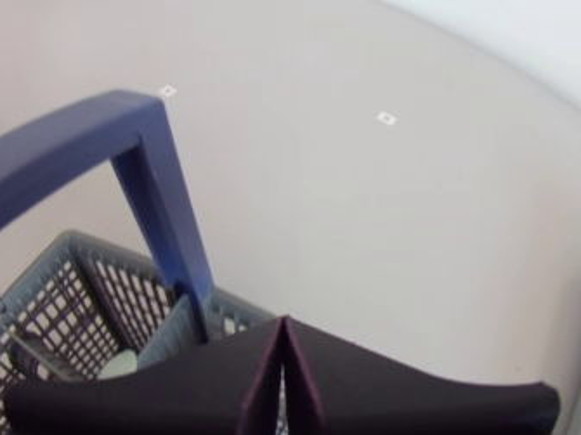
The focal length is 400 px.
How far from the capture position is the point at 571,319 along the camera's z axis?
0.926 feet

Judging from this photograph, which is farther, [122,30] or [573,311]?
[122,30]

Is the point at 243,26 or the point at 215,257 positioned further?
the point at 243,26

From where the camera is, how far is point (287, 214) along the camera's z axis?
0.322m

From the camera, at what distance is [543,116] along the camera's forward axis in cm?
43.8

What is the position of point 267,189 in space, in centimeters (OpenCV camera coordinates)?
(-1.9, -2.4, 33.4)

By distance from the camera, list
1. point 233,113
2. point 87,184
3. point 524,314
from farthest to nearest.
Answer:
point 233,113 > point 87,184 > point 524,314

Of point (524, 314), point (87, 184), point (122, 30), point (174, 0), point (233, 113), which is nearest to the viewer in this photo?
point (524, 314)

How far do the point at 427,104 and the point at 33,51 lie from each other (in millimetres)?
540

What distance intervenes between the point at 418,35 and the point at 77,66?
18.50 inches

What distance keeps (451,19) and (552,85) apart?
18.7cm

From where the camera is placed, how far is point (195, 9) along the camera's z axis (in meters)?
0.505

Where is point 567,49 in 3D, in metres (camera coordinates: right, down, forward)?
(0.402, -0.245, 0.430)

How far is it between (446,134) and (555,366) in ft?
0.846

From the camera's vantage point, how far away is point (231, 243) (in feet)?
0.993

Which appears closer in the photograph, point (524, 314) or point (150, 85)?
point (524, 314)

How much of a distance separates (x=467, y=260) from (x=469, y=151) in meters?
0.134

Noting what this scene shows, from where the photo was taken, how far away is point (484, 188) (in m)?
0.356

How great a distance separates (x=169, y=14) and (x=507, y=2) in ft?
1.604

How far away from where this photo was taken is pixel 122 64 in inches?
16.68

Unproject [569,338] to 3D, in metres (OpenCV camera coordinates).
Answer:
(0.246, 0.106, 0.272)

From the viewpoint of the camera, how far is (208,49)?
1.465ft

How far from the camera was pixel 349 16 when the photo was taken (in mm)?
520
